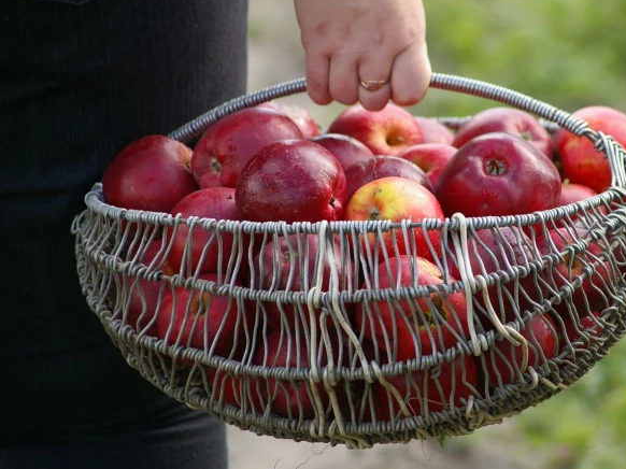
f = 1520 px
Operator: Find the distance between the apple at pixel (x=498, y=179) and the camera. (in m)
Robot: 0.947
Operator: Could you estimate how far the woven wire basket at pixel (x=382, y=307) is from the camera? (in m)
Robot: 0.855
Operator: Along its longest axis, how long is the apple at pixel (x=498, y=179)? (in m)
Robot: 0.077
